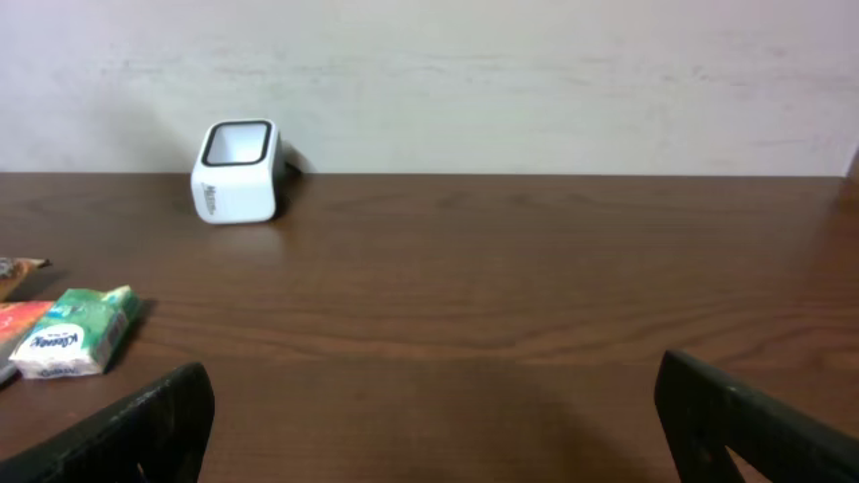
The green packet is on the left or the right of the end effector?
[A] left [B] right
A

By how much should the gripper move forward to bring its tips level with the green packet?
[A] 14.3 inches [B] 6.5 inches [C] 31.1 inches
B

